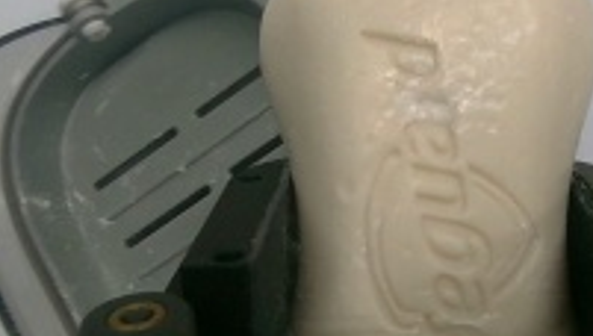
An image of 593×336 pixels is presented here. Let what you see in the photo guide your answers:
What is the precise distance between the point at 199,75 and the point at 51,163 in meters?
0.040

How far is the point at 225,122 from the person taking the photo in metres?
0.151

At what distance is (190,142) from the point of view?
153 millimetres

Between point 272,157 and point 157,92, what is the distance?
3.2 cm

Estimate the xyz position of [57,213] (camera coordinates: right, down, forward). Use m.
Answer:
(-0.054, 0.011, 0.154)

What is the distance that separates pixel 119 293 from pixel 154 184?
1.05 inches

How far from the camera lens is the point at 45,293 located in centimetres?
14.2

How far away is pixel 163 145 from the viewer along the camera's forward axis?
15.5cm

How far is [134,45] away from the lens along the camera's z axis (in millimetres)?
157

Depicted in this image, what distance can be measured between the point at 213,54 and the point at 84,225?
0.050 m

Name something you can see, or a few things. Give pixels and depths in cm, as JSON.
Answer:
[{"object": "grey soap dish", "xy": [95, 154], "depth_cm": 15.9}]

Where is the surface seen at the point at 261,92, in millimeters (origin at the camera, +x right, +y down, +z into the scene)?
(-7, -17, 149)

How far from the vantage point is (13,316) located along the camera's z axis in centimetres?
13.4

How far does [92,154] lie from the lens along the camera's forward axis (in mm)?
159

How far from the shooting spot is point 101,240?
0.156 m
